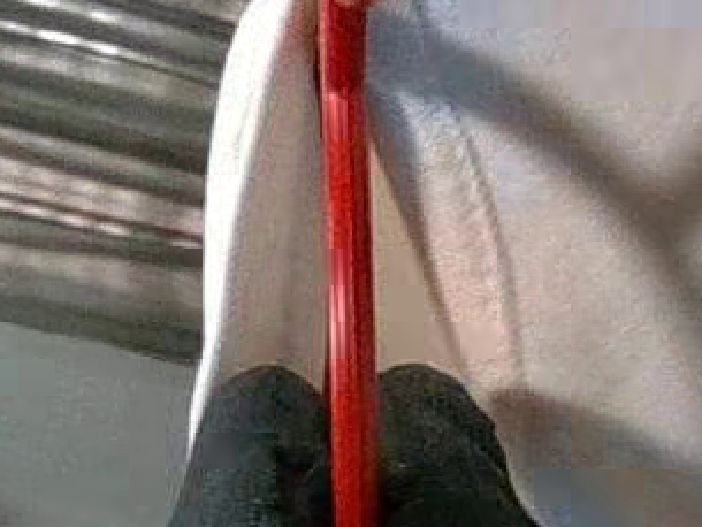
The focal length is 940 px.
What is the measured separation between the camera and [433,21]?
105mm

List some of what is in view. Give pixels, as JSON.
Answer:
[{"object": "red hanger", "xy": [348, 153]}]

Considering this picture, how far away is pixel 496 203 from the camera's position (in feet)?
0.357

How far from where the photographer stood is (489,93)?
10.9 centimetres

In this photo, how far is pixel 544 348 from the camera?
0.356 ft

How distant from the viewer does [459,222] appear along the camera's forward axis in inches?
4.20
